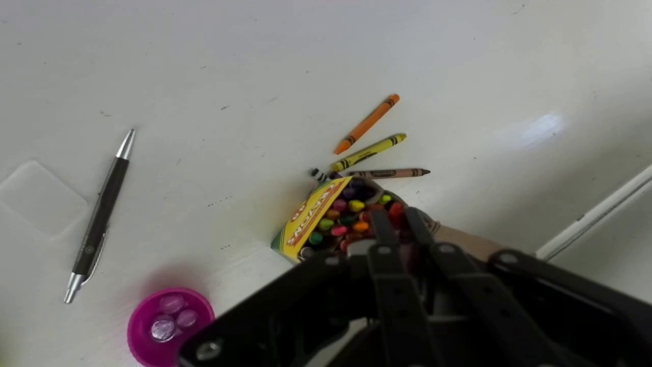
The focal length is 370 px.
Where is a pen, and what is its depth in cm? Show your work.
Pixel: (89, 254)
Edges: (72, 300), (133, 130)
Span in the image = sqrt((133 - 72)^2 + (300 - 130)^2) = 181 px
Real span: about 13.6 cm
Distance = focal length * real span / span in the image = 370 * 13.6 / 181 = 27.8 cm
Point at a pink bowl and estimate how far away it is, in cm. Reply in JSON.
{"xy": [145, 312], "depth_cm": 27.5}
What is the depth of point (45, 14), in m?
0.28
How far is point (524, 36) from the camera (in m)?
0.46
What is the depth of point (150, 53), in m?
0.31
